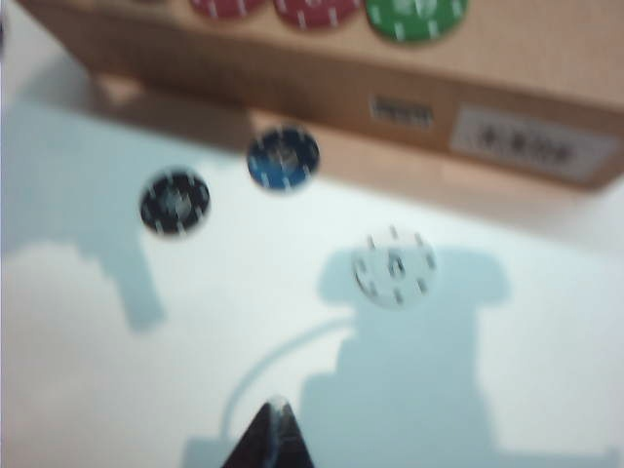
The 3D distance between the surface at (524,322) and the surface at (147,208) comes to 7.8in.
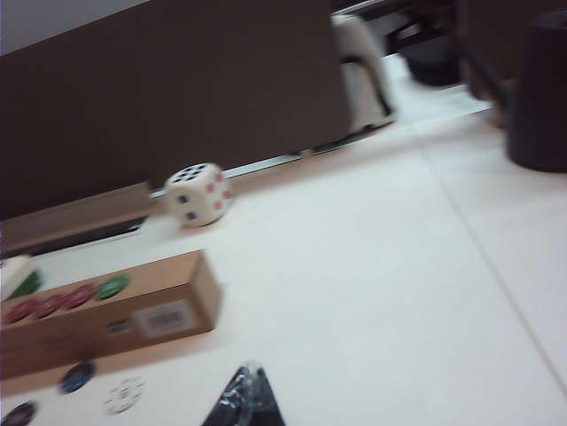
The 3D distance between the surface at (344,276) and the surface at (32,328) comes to 13.7in.
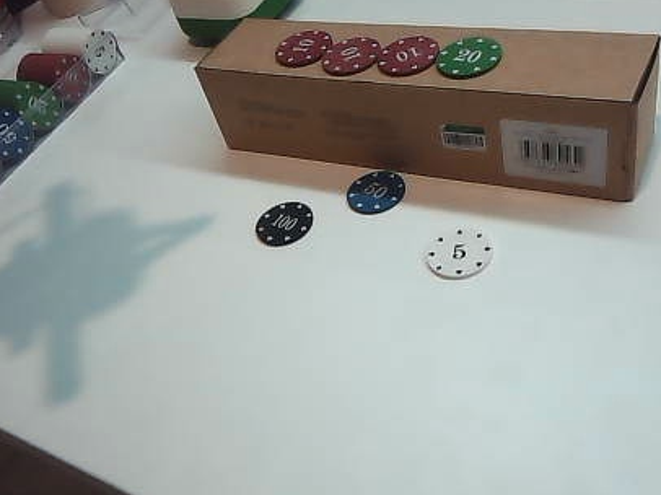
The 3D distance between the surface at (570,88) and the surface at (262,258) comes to 8.1in.
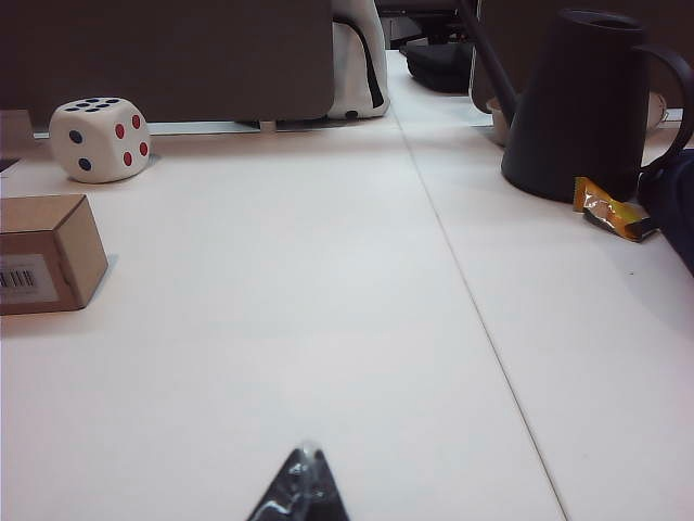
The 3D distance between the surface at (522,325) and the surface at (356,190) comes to 10.5in.
